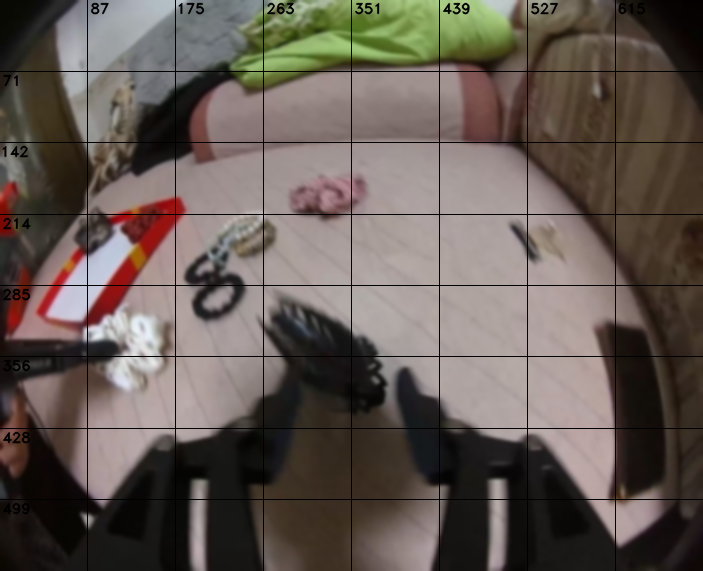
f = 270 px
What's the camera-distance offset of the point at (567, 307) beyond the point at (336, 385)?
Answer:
5.9 centimetres.
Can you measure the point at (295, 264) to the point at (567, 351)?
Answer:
26.2 centimetres.
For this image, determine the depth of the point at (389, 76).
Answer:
43.0 centimetres.
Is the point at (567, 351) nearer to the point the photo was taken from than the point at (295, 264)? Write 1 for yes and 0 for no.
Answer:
1
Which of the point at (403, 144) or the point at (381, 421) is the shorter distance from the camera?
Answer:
The point at (381, 421).
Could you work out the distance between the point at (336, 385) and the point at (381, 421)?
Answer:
5.1 centimetres.
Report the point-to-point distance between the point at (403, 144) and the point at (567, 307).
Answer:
42.9 centimetres.
